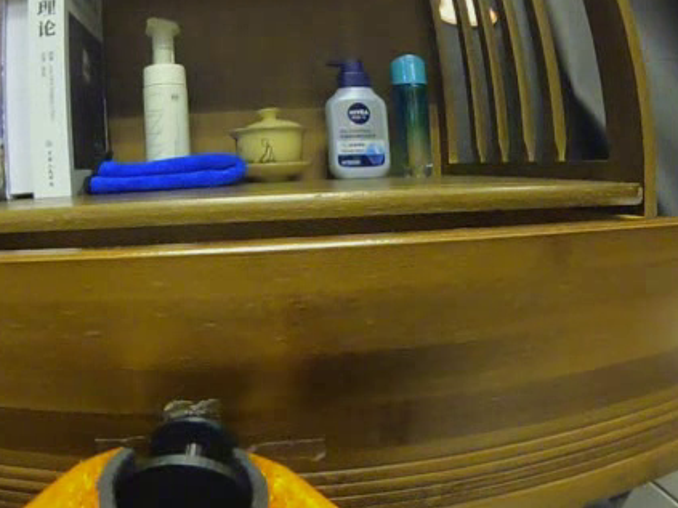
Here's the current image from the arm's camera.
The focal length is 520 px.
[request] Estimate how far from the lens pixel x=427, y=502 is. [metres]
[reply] I'd say 0.175m.
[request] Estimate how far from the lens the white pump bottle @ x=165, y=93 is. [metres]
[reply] I'd say 0.464m.
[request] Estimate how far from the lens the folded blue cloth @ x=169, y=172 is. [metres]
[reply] I'd say 0.430m.
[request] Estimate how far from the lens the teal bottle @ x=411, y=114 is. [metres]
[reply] I'd say 0.528m.
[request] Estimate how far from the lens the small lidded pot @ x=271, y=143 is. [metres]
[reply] I'd say 0.505m.
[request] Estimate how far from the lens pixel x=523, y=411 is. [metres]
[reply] I'd say 0.181m.
